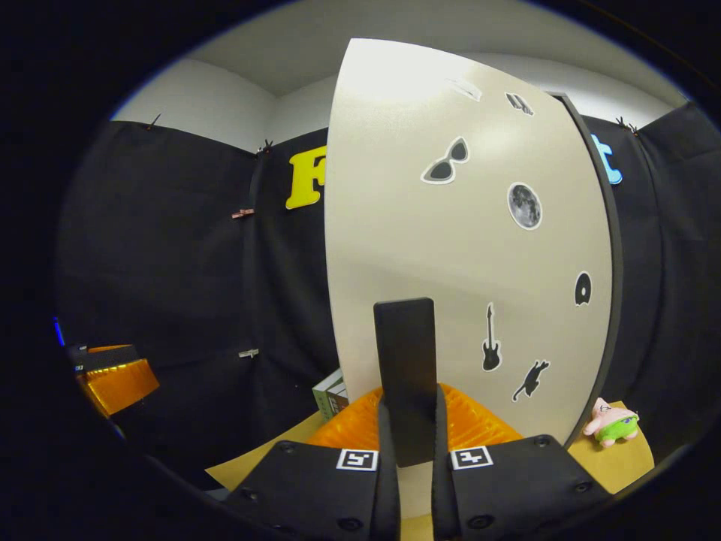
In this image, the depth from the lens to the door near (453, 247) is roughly 14.5 cm.
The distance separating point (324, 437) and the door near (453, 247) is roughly 14.2 cm.
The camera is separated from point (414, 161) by 14.6 cm.
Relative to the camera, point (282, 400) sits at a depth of 75.6 cm.
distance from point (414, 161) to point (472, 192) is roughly 4.7 cm
